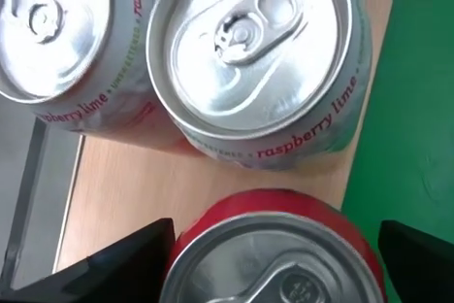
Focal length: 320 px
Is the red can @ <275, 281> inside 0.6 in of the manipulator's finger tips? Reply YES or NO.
NO

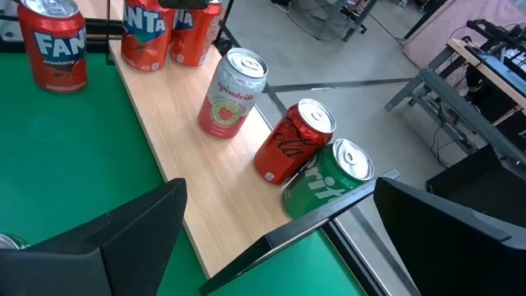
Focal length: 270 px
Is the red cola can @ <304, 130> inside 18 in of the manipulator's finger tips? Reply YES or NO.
YES

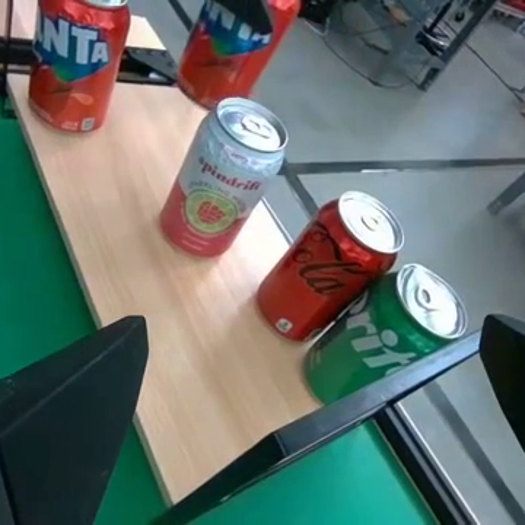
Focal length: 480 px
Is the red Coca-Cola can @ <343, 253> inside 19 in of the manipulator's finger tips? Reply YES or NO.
YES

